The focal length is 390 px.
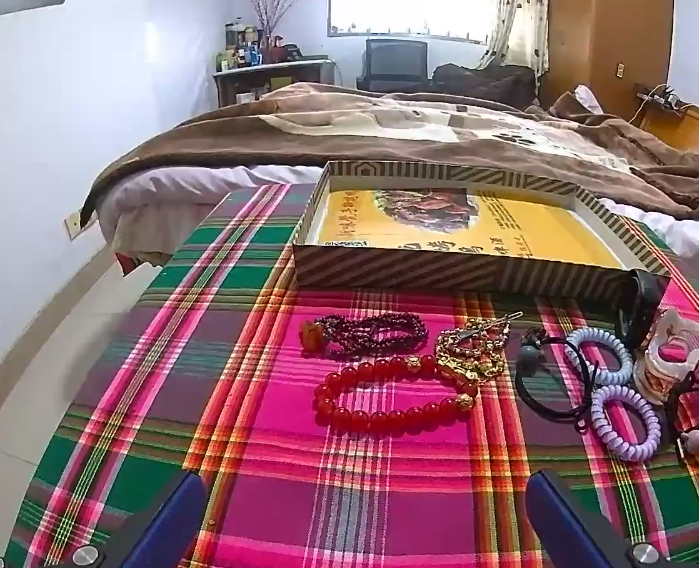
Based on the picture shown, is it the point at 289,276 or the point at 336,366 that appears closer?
the point at 336,366

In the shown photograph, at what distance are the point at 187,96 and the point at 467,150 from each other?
1.848 metres

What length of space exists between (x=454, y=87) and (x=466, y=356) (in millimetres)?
2465

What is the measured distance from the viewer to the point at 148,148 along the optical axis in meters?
0.720

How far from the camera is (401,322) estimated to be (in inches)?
9.73

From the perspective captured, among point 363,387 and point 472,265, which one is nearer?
point 363,387

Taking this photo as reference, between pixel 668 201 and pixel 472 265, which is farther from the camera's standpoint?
pixel 668 201

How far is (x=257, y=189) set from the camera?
1.601 ft

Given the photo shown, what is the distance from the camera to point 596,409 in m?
0.177

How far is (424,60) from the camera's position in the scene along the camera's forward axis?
93.28 inches

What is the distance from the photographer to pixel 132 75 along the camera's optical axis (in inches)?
56.16

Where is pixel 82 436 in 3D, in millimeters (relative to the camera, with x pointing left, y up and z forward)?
(161, -80, 174)

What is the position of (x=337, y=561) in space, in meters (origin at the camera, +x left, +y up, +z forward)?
(0.006, -0.109, 0.124)

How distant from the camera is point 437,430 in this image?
0.589 ft

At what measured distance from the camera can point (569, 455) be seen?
0.161 meters

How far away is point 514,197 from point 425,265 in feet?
0.868

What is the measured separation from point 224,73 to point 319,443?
2.646 meters

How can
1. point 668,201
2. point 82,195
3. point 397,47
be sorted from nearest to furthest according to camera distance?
point 668,201 < point 82,195 < point 397,47

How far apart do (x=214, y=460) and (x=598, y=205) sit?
18.31 inches

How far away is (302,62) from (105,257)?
5.555ft

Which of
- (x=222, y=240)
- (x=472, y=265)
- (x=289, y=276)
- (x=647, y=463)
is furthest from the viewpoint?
(x=222, y=240)

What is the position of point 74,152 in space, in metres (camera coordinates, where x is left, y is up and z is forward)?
(1.066, 0.578, 1.169)

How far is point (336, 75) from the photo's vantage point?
2.536 metres
